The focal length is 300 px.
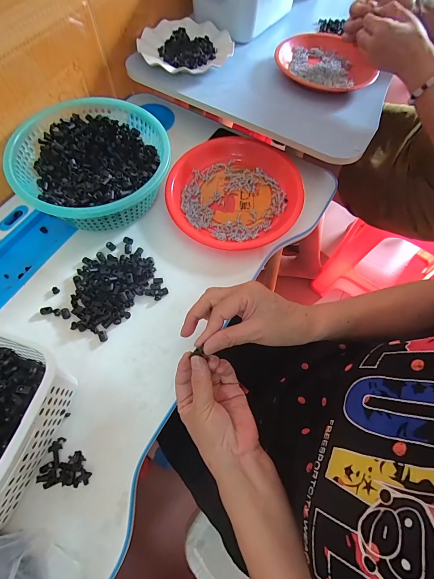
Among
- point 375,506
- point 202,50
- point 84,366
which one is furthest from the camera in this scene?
point 202,50

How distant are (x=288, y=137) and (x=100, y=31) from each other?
40.7cm

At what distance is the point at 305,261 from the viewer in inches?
46.10

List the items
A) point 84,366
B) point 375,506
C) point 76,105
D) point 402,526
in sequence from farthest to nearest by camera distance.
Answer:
point 76,105
point 84,366
point 375,506
point 402,526

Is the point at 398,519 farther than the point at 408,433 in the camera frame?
No

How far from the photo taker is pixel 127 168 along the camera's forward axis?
52.2 cm

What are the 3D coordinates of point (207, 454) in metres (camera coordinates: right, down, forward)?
(-0.009, 0.162, 0.296)

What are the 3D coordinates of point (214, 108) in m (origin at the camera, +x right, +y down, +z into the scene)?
(-0.004, -0.328, 0.547)

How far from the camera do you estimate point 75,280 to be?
467 mm

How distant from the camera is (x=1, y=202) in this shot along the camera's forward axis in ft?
1.806

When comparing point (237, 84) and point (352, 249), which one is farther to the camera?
point (352, 249)

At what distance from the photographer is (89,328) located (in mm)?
435

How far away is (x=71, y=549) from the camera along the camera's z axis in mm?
329

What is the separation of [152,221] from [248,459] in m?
0.380

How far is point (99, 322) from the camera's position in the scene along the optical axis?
436 mm

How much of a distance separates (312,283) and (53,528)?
1053 mm

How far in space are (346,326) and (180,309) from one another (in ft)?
0.747

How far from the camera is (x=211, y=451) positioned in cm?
29.3

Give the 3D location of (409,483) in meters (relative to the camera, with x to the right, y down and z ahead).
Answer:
(0.122, 0.123, 0.192)

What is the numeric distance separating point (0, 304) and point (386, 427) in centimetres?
52.4

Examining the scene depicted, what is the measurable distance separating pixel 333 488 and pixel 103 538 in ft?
0.898

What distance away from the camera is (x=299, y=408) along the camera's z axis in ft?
1.224
